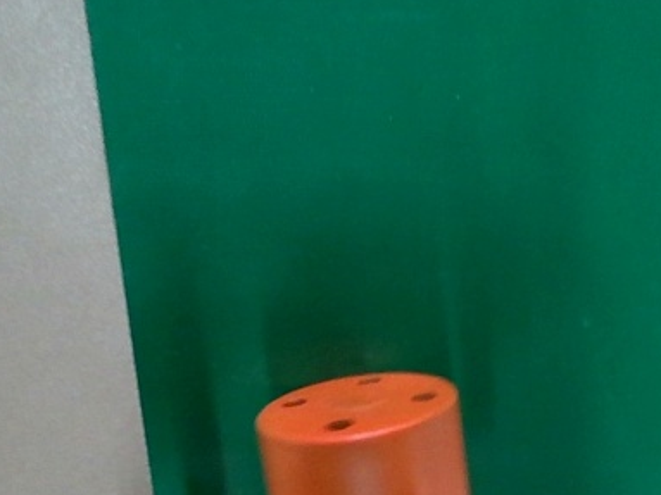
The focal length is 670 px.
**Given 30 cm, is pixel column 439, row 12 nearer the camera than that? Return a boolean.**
True

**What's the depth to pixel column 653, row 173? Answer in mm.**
Around 174 mm

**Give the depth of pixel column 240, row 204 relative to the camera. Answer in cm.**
Around 16.1 cm

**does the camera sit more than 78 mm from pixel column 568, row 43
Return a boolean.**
True

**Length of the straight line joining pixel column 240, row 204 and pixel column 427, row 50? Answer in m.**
Around 0.058 m

